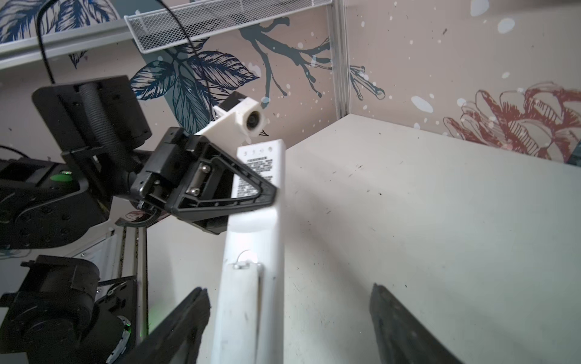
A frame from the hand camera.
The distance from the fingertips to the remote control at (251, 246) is 6.7 centimetres.
